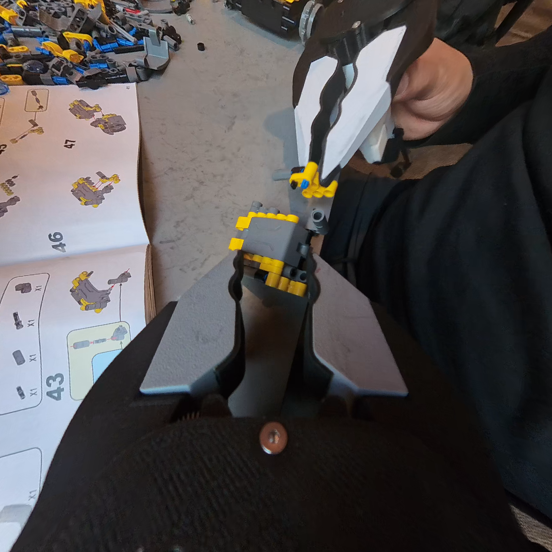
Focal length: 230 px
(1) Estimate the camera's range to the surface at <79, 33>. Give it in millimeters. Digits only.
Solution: 228
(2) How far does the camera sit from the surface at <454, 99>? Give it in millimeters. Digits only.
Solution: 190
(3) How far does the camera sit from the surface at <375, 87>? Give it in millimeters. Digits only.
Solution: 136
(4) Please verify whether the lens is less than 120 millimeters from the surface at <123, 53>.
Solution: no
